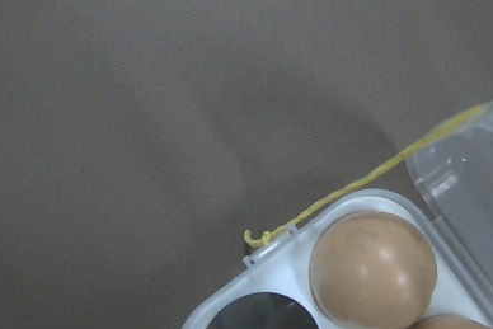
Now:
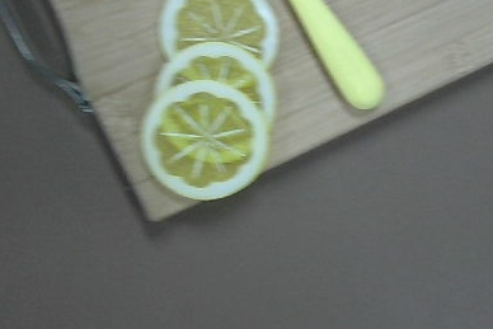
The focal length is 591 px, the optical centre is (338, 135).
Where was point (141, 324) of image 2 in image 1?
out of view
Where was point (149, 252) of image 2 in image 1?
out of view
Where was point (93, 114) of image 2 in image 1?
out of view
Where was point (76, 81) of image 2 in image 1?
out of view
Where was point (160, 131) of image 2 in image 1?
out of view
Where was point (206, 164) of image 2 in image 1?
out of view
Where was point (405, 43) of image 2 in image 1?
out of view
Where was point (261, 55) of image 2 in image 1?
out of view
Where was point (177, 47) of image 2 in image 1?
out of view
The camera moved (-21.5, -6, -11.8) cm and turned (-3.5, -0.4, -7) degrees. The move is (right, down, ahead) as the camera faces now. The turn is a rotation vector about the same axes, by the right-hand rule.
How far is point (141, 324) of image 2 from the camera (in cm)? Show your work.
Same point in image 1: out of view, so can't triangulate
Depth by eye ≈ 29.7 cm
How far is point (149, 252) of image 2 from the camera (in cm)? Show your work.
Same point in image 1: out of view, so can't triangulate
Depth by eye ≈ 30.0 cm
